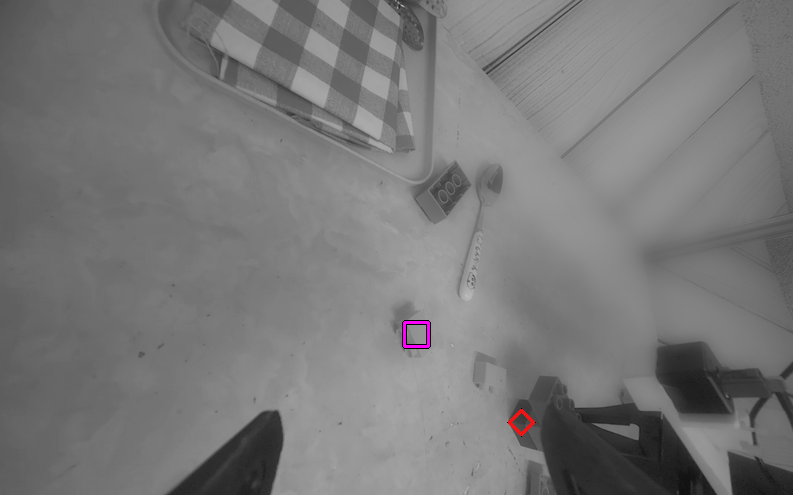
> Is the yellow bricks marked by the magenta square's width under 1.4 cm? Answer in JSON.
{"value": false}
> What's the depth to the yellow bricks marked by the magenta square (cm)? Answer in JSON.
{"value_cm": 22.8}
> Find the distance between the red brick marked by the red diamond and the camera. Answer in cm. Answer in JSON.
{"value_cm": 28.5}
